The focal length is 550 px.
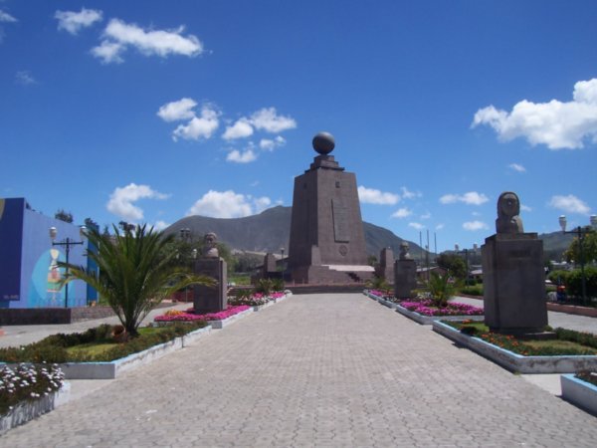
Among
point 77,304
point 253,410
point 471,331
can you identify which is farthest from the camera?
point 77,304

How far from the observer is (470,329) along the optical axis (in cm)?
1111

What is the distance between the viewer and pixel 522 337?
1021 centimetres

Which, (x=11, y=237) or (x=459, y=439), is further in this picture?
(x=11, y=237)

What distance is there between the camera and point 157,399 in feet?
21.9

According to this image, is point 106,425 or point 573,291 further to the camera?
point 573,291

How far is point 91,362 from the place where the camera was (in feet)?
26.8

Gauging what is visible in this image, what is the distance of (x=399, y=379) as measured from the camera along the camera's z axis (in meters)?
7.59

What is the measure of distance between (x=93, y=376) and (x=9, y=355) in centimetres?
124

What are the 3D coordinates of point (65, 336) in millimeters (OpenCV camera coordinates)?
(-4270, 2048, 10141)

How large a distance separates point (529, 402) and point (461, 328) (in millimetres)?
5449

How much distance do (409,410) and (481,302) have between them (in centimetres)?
2254

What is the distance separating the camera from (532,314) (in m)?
10.4

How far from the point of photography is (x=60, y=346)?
8.59 metres

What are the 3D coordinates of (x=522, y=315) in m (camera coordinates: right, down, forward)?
(4.23, 1.72, 10.45)

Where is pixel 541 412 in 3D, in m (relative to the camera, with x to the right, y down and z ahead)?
(2.55, 1.98, 5.81)

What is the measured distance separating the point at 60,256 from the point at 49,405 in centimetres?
2171

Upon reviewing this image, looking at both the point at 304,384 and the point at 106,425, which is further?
the point at 304,384

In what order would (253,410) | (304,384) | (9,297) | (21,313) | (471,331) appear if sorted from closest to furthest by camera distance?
(253,410), (304,384), (471,331), (21,313), (9,297)

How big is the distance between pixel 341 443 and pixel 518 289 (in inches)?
269

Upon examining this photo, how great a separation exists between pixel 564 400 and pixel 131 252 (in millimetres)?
7749

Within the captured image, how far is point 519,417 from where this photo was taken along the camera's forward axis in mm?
5617

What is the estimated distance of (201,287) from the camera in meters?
17.4
